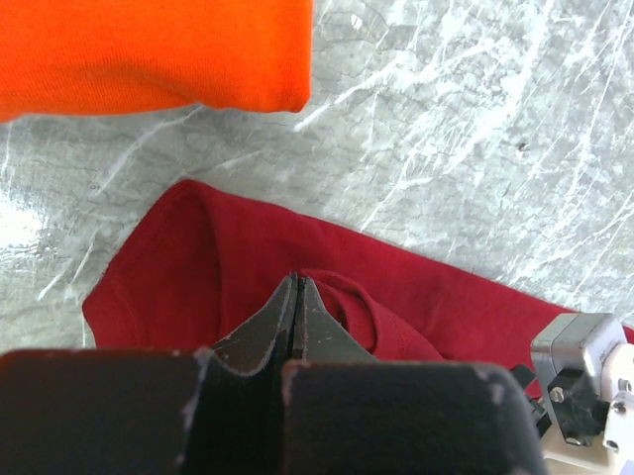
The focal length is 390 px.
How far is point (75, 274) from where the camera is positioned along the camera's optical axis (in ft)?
0.600

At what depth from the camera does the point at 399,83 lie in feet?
0.763

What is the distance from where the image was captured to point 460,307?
32.0cm

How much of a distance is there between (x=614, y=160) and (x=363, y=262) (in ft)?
0.990

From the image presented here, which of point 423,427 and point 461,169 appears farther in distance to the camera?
point 461,169

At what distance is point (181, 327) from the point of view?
208mm

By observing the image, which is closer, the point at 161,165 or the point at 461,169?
the point at 161,165

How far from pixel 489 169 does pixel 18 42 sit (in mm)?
291

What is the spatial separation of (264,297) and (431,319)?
0.490 feet

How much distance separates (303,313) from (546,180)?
31.3 cm

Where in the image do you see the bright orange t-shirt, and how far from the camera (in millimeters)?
(149, 49), 83 millimeters

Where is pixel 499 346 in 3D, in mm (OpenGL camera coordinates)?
(172, -100, -359)

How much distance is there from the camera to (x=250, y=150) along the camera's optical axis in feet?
0.667

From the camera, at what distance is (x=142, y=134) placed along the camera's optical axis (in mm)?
177

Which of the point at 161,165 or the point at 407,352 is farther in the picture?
the point at 407,352

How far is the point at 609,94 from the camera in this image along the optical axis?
33.5cm

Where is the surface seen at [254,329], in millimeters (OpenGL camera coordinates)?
(-15, -21, -93)

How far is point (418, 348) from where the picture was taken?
0.266 m
